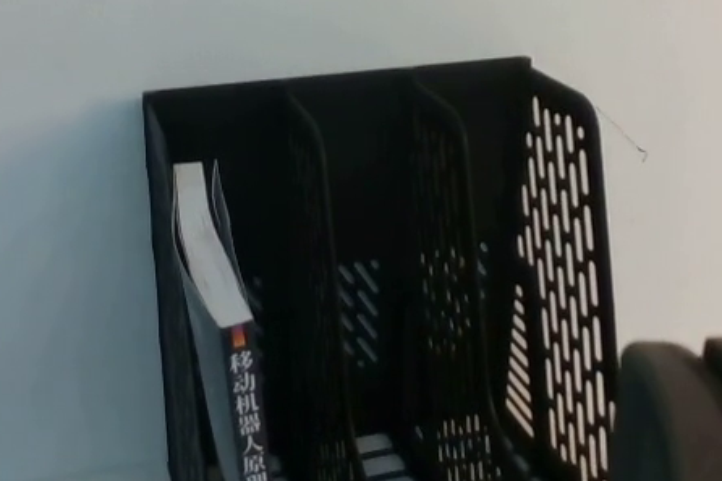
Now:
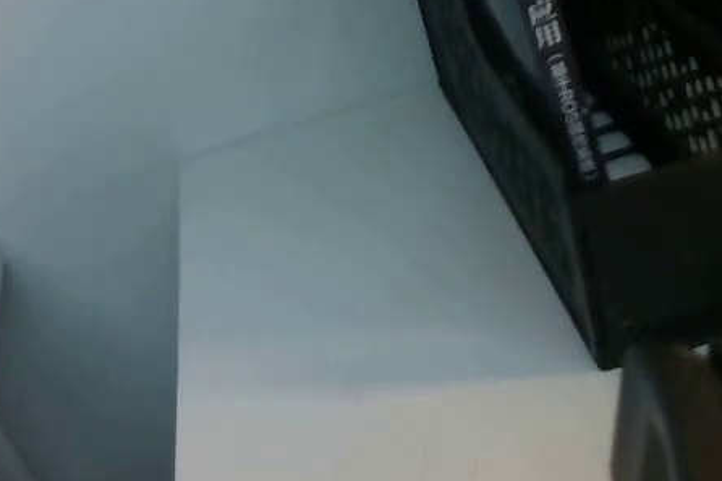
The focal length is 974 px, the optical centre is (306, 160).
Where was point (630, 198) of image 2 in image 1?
out of view
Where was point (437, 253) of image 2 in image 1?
out of view
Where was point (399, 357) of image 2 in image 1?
out of view
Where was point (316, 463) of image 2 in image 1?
out of view
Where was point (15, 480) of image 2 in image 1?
out of view
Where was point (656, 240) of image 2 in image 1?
out of view
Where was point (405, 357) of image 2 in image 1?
out of view
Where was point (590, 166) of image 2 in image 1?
out of view
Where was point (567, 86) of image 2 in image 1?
out of view
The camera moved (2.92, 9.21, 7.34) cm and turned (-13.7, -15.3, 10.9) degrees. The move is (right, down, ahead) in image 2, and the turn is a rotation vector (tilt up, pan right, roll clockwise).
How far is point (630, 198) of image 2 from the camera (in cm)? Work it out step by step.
In image 1: out of view, so can't triangulate
Depth by eye ≈ 37.8 cm
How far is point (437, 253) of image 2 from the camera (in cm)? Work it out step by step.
In image 1: out of view, so can't triangulate
Depth by eye ≈ 51.9 cm
